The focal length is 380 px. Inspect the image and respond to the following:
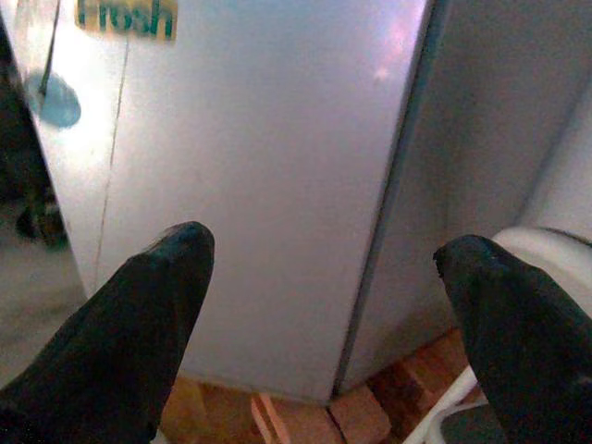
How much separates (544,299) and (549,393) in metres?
0.016

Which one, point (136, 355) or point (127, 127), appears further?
point (127, 127)

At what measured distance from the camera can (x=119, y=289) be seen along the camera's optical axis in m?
0.069

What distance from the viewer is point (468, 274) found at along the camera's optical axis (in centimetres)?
8.6

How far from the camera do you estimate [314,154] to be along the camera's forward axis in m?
0.426

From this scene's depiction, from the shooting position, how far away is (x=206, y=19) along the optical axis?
1.170 feet

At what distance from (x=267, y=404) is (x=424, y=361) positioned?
359 millimetres

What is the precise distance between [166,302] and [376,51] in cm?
35.1

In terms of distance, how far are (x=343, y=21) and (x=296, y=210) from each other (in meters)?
0.218

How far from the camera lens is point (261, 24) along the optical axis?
35.4 cm

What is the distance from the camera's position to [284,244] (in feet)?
1.660

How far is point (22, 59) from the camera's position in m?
0.406

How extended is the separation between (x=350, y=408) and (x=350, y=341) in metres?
0.195

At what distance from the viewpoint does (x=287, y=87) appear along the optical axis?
15.17 inches

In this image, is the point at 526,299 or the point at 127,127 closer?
the point at 526,299

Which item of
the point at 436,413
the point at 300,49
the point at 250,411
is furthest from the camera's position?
the point at 250,411

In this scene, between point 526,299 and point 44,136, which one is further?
point 44,136

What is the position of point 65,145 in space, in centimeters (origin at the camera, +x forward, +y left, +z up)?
(46.4, 28.6, 9.2)

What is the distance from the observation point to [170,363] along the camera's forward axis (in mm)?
74

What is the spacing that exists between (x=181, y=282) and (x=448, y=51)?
393 millimetres

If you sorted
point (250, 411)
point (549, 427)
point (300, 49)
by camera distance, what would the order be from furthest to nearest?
point (250, 411)
point (300, 49)
point (549, 427)

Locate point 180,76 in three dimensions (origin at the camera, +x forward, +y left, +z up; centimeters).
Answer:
(39.3, 12.0, 15.1)

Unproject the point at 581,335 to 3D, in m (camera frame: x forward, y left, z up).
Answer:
(0.060, -0.047, -0.019)
